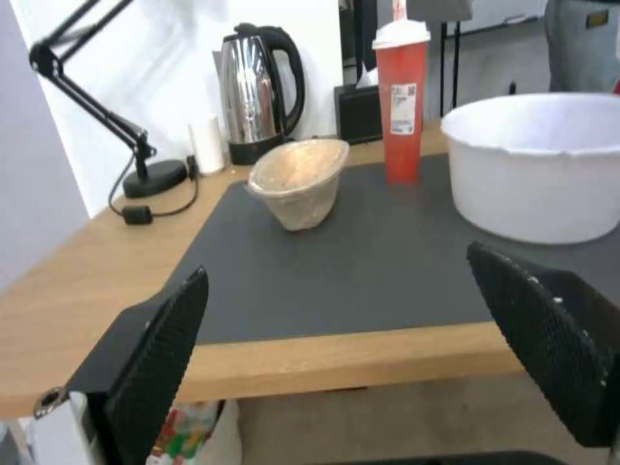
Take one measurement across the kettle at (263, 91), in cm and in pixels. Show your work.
True span ≈ 20.1 cm
Edges: (221, 96), (304, 88)
Span in pixels = √((304 - 221)² + (96 - 88)²) = 83 px
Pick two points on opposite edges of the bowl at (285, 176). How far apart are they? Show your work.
True span ≈ 13.3 cm
Edges: (253, 167), (336, 191)
Span in pixels = √((336 - 253)² + (191 - 167)²) = 86 px
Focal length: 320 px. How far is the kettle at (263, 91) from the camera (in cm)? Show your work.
Depth = focal length × true span / span in pixels = 320 × 20.1 / 83 = 77.5 cm
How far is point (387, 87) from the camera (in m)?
0.494
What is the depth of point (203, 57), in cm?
84.4
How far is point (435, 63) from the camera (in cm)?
262.0
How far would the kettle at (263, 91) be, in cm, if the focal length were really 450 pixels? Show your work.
Depth = focal length × true span / span in pixels = 450 × 20.1 / 83 = 109.0 cm
